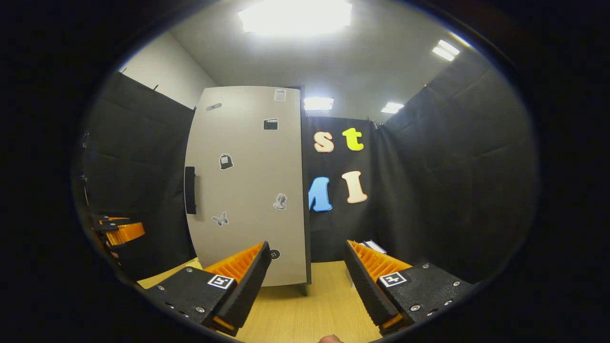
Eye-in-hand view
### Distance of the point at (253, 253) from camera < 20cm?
yes

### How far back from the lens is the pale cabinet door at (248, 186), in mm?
350

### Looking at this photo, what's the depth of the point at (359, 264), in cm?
8.9

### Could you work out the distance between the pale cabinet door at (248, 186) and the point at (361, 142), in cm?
98.9

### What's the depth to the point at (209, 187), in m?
0.316

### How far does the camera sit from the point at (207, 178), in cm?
31.6

